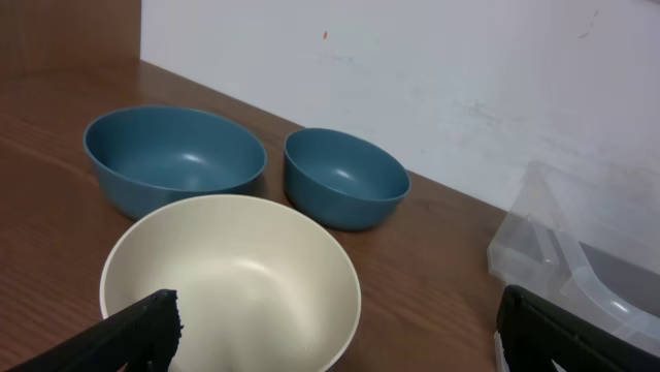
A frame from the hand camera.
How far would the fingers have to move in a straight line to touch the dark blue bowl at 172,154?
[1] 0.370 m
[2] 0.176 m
[1]
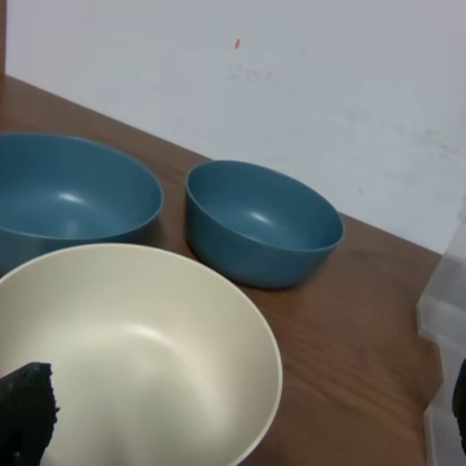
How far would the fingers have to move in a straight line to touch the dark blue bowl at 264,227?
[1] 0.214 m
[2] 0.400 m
[2]
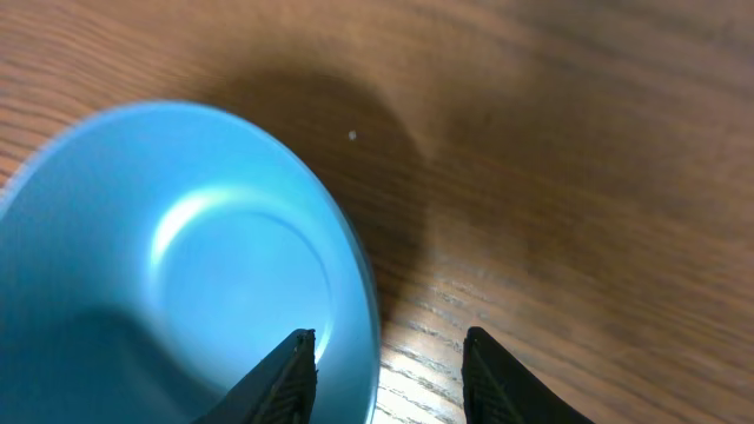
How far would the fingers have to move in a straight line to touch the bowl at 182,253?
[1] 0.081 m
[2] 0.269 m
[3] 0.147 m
[3]
